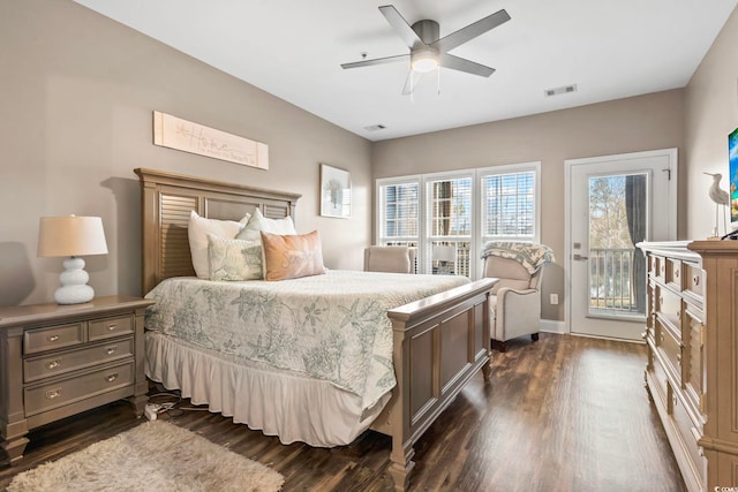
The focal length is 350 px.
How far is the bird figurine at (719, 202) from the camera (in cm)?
222.9
